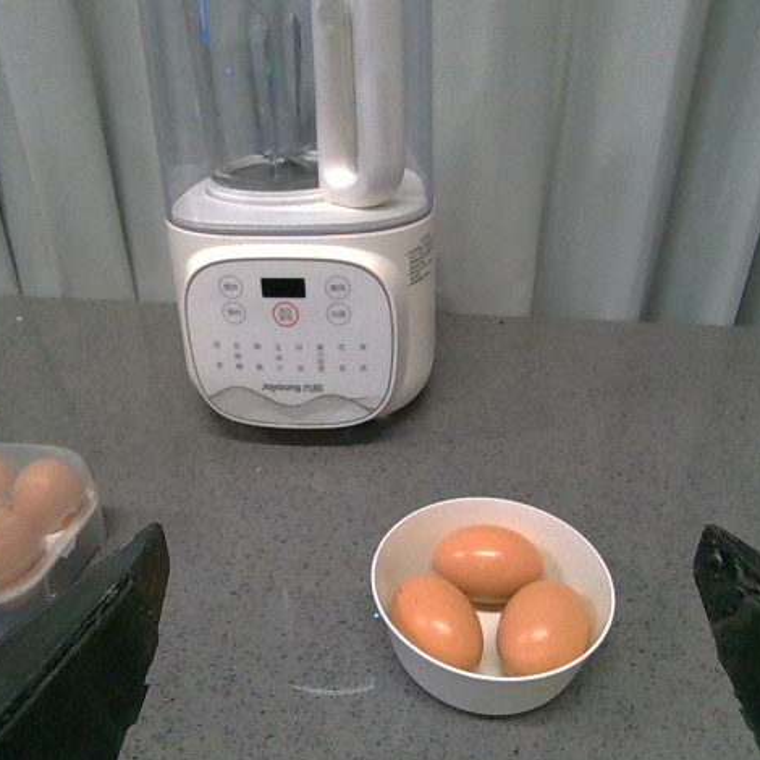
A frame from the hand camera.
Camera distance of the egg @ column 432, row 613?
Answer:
30.9 centimeters
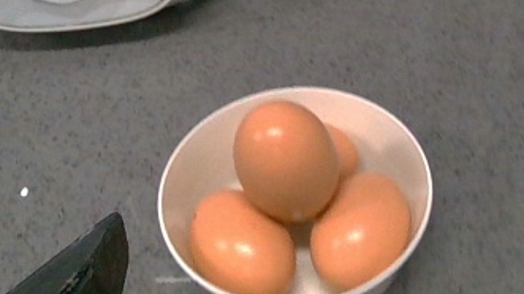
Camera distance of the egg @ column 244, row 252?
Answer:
25.8 centimeters
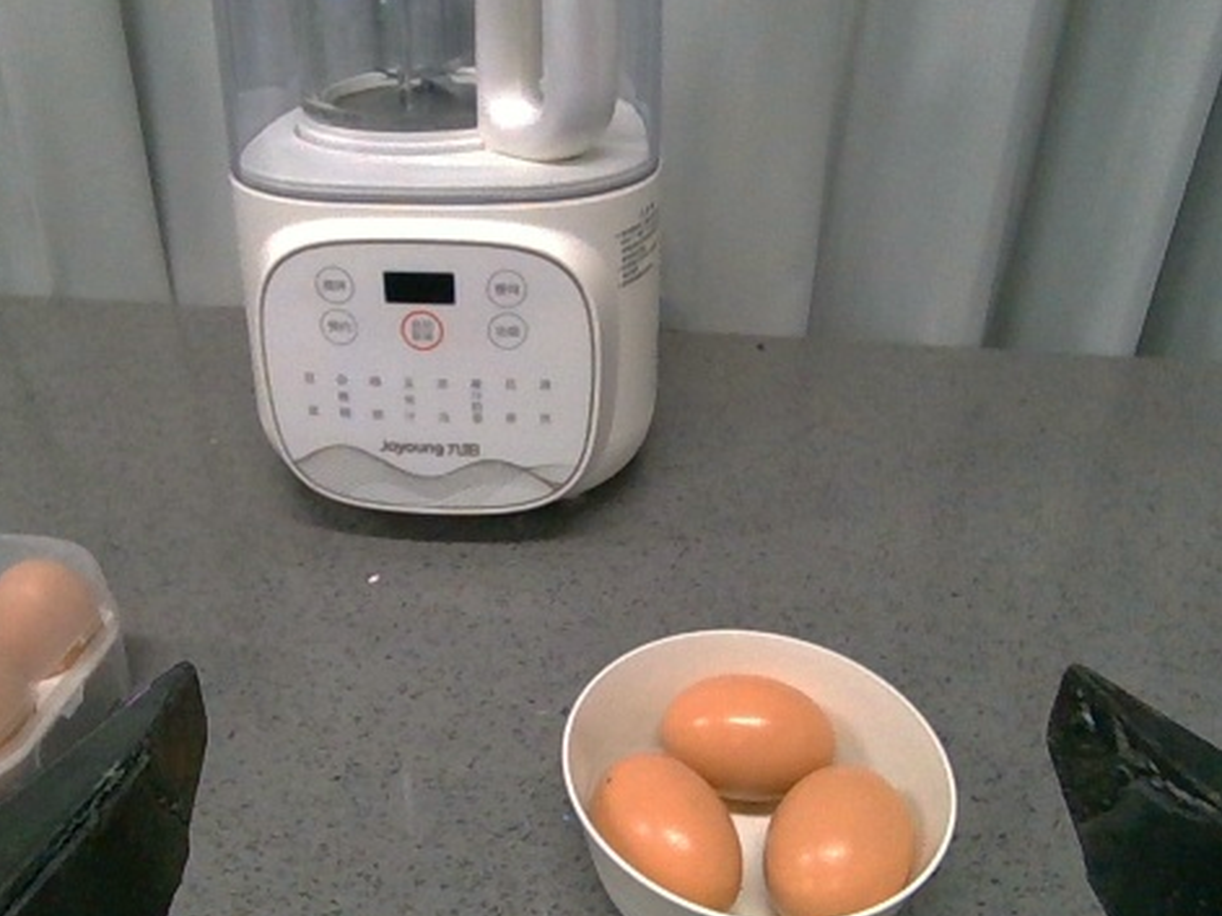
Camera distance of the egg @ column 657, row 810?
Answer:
31.0 centimeters
